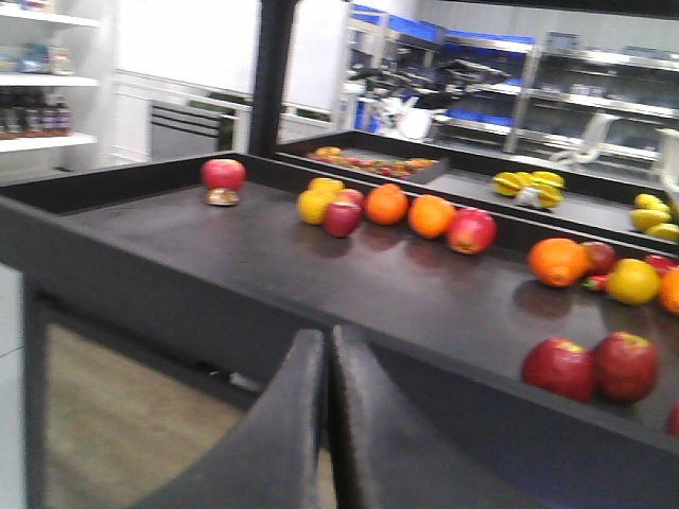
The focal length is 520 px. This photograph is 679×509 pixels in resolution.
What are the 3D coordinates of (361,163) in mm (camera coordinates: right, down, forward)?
(110, -226, 1732)

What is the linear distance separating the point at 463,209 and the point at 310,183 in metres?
0.415

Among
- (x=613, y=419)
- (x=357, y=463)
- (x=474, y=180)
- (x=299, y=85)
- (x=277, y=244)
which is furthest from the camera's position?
(x=299, y=85)

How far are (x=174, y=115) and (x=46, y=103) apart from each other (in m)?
0.844

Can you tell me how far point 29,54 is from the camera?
2.719 metres

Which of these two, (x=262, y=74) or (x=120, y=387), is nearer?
(x=120, y=387)

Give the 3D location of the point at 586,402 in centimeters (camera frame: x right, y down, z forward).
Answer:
(30.5, 20.2, 62.8)

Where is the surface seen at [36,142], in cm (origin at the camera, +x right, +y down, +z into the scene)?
(-144.4, -44.5, 262.8)

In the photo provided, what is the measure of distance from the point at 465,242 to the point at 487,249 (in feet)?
0.363

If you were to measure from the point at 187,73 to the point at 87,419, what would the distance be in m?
1.754

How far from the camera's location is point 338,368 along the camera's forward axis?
0.337 feet

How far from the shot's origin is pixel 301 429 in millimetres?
76

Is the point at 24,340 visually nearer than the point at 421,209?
Yes

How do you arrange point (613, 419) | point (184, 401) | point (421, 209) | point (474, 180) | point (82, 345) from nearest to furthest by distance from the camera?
point (613, 419) < point (184, 401) < point (82, 345) < point (421, 209) < point (474, 180)

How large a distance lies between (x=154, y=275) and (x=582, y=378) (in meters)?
0.517

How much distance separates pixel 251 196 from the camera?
1.270m

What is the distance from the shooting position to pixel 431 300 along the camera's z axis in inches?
33.23

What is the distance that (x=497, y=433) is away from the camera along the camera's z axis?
51.5 centimetres

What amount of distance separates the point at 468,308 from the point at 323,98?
4.538ft

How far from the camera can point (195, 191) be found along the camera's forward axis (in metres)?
1.241

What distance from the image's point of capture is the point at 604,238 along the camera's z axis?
1.178m

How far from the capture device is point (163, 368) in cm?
79.7

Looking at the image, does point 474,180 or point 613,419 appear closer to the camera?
point 613,419
